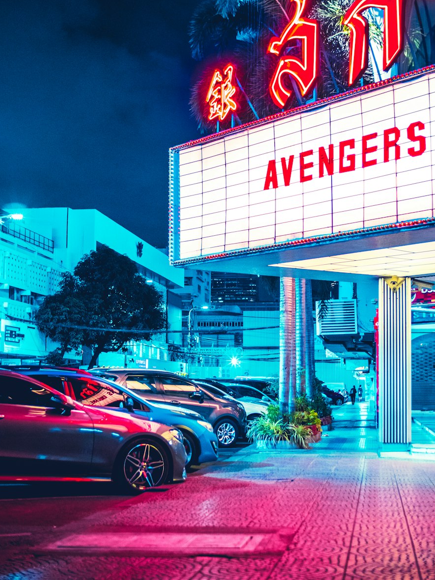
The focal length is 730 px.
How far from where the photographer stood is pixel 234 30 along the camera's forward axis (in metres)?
25.9

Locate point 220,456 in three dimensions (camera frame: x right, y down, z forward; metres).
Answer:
(0.07, 3.69, 16.02)

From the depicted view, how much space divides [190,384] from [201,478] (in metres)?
5.25

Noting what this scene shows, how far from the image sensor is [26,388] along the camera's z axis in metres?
10.2

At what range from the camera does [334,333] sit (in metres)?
30.6

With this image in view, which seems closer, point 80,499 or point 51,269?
point 80,499

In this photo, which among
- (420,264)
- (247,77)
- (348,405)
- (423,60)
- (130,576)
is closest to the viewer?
(130,576)

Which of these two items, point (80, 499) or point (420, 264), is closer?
point (80, 499)

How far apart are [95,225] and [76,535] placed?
52.8 meters

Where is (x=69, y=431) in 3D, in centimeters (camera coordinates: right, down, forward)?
(-203, 194, 992)

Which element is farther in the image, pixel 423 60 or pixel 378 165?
pixel 423 60

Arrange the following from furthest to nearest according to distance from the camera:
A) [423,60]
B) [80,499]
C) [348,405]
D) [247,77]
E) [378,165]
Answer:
[348,405], [247,77], [423,60], [378,165], [80,499]

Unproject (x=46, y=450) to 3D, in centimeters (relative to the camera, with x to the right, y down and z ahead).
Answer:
(-231, 217, 980)

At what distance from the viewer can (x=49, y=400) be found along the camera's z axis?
10110 mm

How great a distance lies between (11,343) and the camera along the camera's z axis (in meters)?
43.3

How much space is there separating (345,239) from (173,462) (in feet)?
16.3

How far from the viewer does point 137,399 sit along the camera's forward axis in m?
11.2

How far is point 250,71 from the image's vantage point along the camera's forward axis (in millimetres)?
25888

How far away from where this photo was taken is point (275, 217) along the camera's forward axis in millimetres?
14009

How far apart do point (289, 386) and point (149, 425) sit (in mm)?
9264

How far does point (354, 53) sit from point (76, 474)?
29.4 feet

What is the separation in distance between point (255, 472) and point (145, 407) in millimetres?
2668

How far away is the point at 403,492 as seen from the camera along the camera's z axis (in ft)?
34.6
